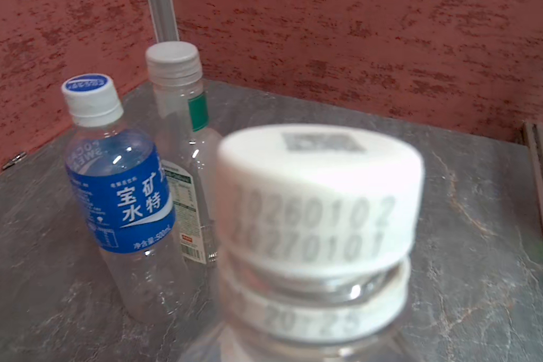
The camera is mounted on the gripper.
the blue-and-white cap @ (90, 98) vs the green-banded bottle @ (181, 103) farther - The green-banded bottle
the blue-and-white cap @ (90, 98) aperture needed - 1.2 inches
